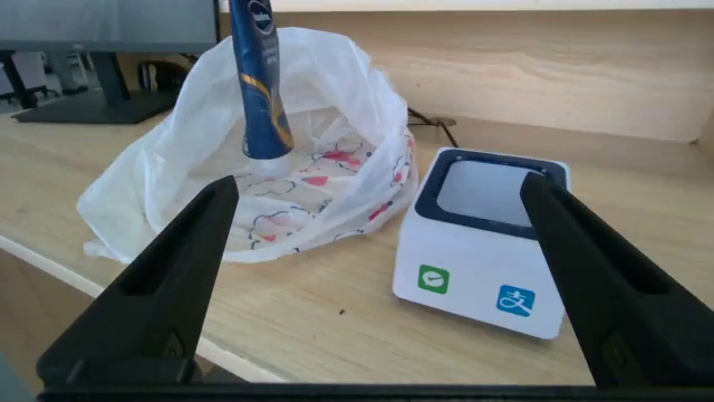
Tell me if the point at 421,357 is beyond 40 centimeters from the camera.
No.

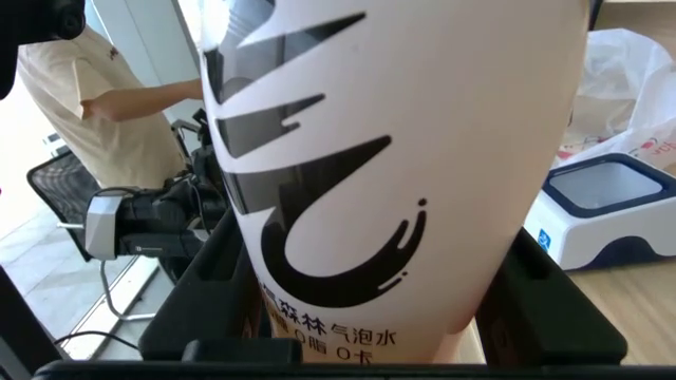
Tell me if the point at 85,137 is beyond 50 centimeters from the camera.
Yes.

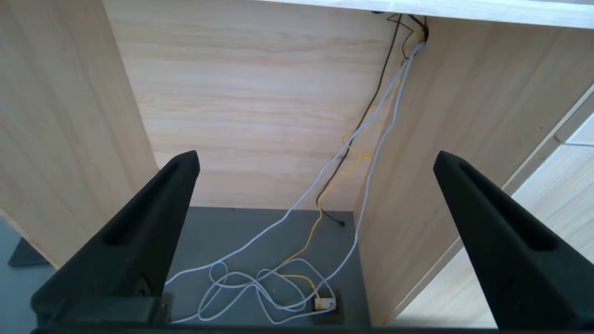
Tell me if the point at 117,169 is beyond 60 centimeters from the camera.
Yes.

